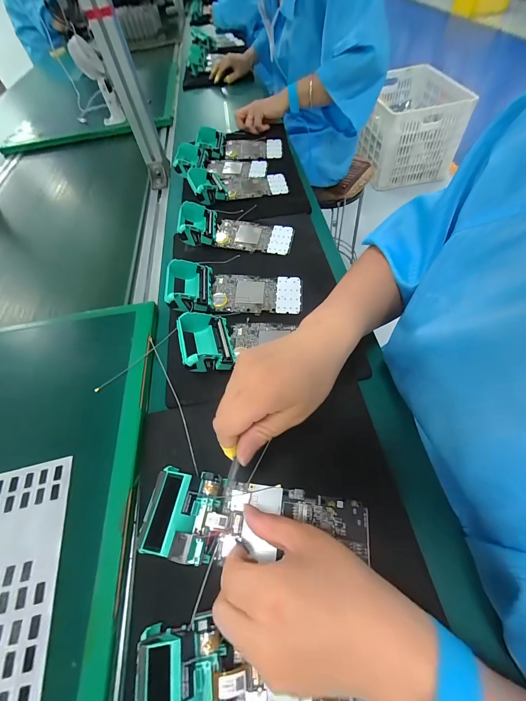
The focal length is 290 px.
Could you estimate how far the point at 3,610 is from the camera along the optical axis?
9.24 inches

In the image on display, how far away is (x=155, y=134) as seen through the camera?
0.574m

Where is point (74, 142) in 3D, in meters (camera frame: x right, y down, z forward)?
(-0.514, -0.565, 0.776)

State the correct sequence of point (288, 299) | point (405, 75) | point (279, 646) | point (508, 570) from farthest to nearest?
point (405, 75) > point (288, 299) > point (508, 570) > point (279, 646)

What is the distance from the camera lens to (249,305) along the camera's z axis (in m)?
0.399

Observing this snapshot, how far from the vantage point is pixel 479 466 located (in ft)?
0.649

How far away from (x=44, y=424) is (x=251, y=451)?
725 millimetres

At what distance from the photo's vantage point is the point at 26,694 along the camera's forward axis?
20.8cm

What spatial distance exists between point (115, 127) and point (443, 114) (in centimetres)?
142.8

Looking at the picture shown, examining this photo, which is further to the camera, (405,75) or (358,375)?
(405,75)

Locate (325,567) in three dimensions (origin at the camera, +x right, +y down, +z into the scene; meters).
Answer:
(0.039, 0.137, 0.180)

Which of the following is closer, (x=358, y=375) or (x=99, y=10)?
(x=358, y=375)

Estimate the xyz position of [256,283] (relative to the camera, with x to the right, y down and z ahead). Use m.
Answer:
(-0.009, -0.099, 0.419)

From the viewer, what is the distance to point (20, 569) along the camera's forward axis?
0.821 ft

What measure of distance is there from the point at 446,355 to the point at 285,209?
0.422 metres

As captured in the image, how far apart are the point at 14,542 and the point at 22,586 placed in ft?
0.130

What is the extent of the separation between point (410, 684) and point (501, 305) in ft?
0.718

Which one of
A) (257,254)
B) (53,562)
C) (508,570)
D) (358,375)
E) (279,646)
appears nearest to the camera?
(279,646)

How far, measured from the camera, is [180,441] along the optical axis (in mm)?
307

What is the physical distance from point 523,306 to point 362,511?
0.205 meters

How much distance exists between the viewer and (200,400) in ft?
1.095

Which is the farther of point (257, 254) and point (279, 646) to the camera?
point (257, 254)

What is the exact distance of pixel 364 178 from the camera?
3.257 feet
